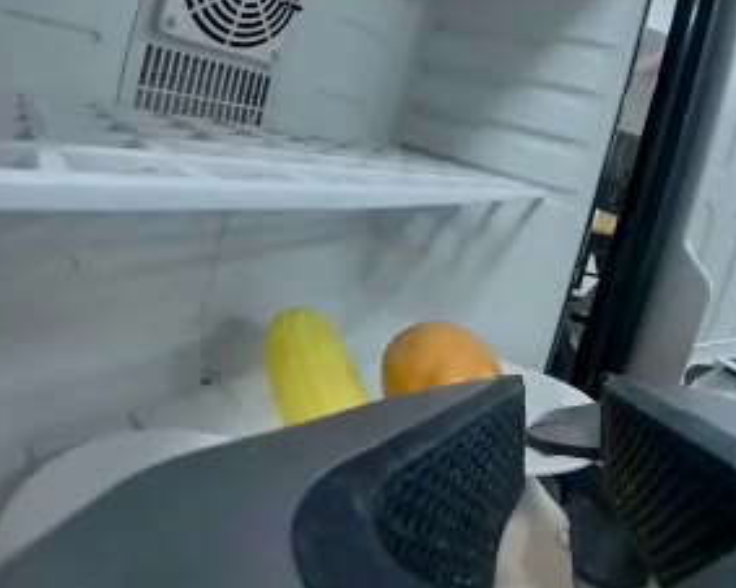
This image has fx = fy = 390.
From the camera, how far is the surface at (719, 495)?
Maybe 5.4 cm.
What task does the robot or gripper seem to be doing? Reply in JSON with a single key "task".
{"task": "reaching into a refrigerator to pick up or place food or a plate"}
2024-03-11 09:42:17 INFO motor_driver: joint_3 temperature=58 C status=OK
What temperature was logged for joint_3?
The logged temperature for joint_3 was 58 C.
How much distance separates the camera from the corn located at (313, 365)?
Depth: 25.1 cm.
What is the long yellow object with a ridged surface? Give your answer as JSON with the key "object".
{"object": "what looks like an ear of corn"}
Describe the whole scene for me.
A dark gripper with textured pads reaches into the light-coloured interior of what looks like an open refrigerator. Beneath a white shelf are a yellow, corn-like item and a rounded orange item, with white plates nearby. A round vent with a slotted grille is on the back wall, and the open door is on the right.
